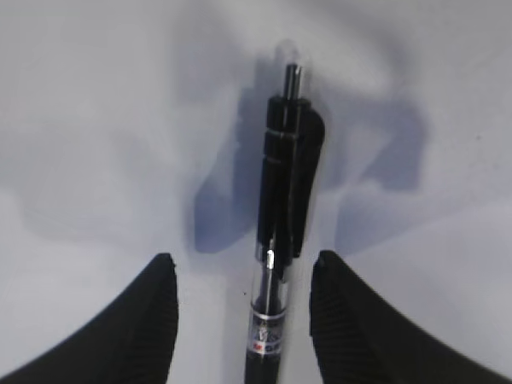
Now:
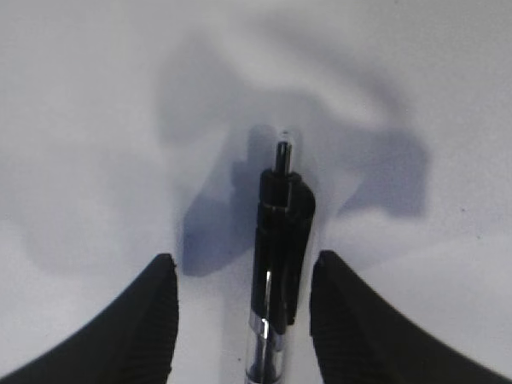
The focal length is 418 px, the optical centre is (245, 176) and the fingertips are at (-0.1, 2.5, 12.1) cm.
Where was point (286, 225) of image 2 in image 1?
[294, 153]
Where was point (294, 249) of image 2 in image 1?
[302, 178]
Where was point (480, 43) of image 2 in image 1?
out of view
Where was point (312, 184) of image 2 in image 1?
[322, 111]
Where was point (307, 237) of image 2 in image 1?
[315, 167]
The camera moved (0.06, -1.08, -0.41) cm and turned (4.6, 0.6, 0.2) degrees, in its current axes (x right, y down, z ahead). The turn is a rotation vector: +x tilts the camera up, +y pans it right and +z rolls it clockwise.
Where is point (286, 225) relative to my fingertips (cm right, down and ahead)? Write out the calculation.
In image 1: (294, 153)
Lens distortion: small
Corrected for the turn = (294, 153) rotated by (-4.6, -0.6, -0.2) degrees = (289, 186)
Parallax in y = 186 - 225 = -39 px
Pixels from centre = 186 - 176 = 10 px
Depth = (focal length * move down - pixels from centre * move ahead) / parallax = (418 * (-1.08) - 10 * (-0.41)) / (-39) = (-451.44 - (-4.1)) / (-39) = -447.34 / (-39) = 11.5 cm
Right of the camera = (x - centre x) * depth / focal length = (286 - 245) * 11.5 / 418 = 1.1 cm
Down from the camera = (y - centre y) * depth / focal length = (225 - 176) * 11.5 / 418 = 1.3 cm
From the fingertips = (right, down, depth) - fingertips = (1.1, 1.3, 11.5) - (-0.1, 2.5, 12.1) = (1.2, -1.2, -0.6) cm
Would closing now pinch that exact spot? maybe
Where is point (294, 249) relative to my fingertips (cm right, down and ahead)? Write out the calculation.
In image 1: (302, 178)
Lens distortion: small
Corrected for the turn = (302, 178) rotated by (-4.6, -0.6, -0.2) degrees = (298, 211)
Parallax in y = 211 - 249 = -38 px
Pixels from centre = 211 - 176 = 35 px
Depth = (focal length * move down - pixels from centre * move ahead) / parallax = (418 * (-1.08) - 35 * (-0.41)) / (-38) = (-451.44 - (-14.35)) / (-38) = -437.09 / (-38) = 11.5 cm
Right of the camera = (x - centre x) * depth / focal length = (294 - 245) * 11.5 / 418 = 1.3 cm
Down from the camera = (y - centre y) * depth / focal length = (249 - 176) * 11.5 / 418 = 2.0 cm
From the fingertips = (right, down, depth) - fingertips = (1.3, 2.0, 11.5) - (-0.1, 2.5, 12.1) = (1.4, -0.5, -0.6) cm
Would closing now pinch that exact spot? yes
